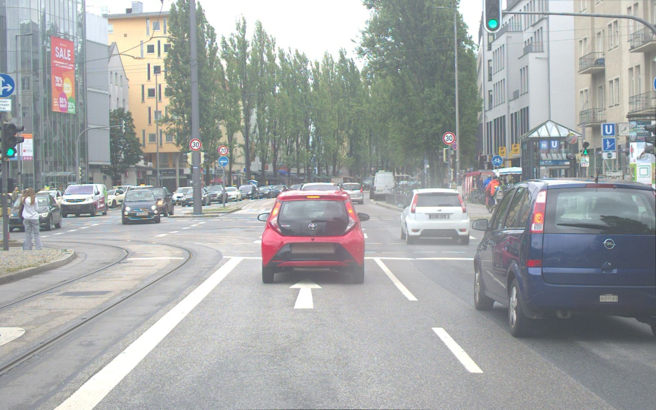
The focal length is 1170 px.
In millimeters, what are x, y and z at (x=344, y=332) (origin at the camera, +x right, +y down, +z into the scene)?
(192, 1361, 12216)

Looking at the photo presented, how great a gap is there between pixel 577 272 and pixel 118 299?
7.11 m

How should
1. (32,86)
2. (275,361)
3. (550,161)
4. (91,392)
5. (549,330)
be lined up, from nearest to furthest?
(91,392) < (275,361) < (549,330) < (32,86) < (550,161)

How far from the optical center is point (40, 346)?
36.6 feet

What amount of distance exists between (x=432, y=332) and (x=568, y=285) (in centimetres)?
185

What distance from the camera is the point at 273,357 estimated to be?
10299mm

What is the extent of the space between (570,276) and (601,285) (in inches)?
11.8

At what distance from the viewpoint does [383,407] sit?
8.05 m

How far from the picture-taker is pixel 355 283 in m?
18.1

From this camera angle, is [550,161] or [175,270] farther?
[550,161]

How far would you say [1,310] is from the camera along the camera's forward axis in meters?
14.4

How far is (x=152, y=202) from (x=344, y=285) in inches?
1324

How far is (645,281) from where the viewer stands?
35.3 feet

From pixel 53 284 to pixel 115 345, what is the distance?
7.58 m

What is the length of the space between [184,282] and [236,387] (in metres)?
9.47

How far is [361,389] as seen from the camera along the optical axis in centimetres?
867

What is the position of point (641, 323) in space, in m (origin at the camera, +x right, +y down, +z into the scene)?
(3.07, 1.18, 11.38)

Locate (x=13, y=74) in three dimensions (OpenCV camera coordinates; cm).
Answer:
(-765, -307, 2870)

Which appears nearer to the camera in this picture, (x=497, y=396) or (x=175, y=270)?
(x=497, y=396)

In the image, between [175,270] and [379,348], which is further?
[175,270]

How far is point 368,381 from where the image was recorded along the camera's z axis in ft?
29.7

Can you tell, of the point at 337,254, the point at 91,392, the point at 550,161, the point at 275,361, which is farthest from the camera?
the point at 550,161

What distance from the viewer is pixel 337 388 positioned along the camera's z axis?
8756 mm
